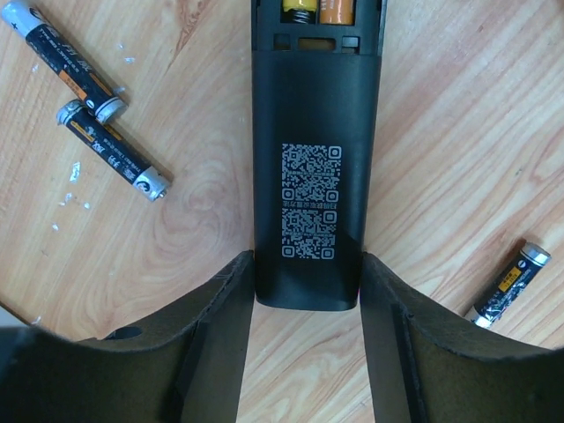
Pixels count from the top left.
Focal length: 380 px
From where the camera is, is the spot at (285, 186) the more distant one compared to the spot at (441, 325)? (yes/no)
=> Yes.
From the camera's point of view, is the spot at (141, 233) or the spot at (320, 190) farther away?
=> spot at (141, 233)
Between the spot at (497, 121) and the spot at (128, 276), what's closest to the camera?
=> spot at (497, 121)
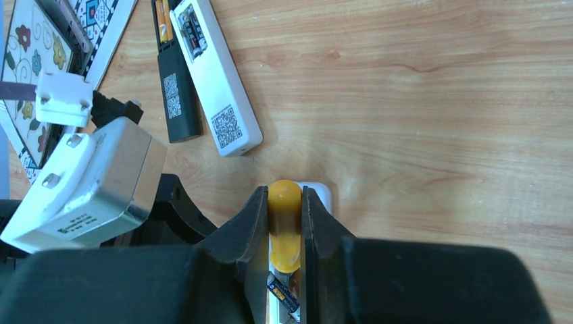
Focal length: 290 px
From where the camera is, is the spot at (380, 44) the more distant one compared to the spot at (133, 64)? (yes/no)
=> No.
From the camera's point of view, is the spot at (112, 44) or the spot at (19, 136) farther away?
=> spot at (19, 136)
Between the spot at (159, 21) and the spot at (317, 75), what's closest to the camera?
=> spot at (317, 75)
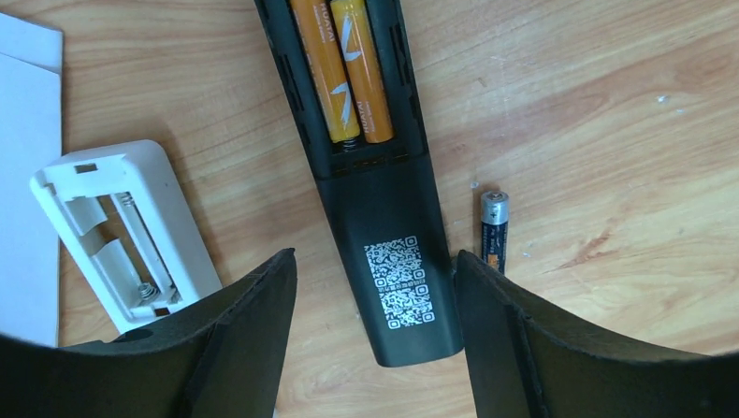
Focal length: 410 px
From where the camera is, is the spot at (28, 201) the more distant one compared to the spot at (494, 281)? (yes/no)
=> Yes.
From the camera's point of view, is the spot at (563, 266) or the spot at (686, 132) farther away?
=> spot at (563, 266)
